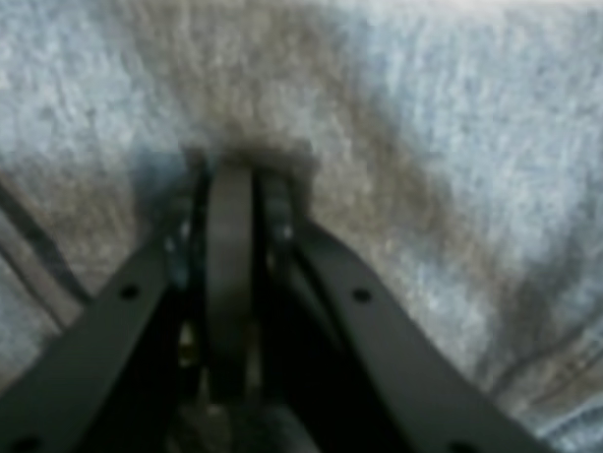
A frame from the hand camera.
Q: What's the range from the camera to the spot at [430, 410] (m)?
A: 0.064 meters
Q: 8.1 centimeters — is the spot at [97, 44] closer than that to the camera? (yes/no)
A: no
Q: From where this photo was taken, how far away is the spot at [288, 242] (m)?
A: 0.097 meters
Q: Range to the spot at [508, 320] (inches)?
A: 5.0 inches
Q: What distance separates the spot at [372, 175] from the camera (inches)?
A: 4.5 inches
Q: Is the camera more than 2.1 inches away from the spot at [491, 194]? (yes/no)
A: yes
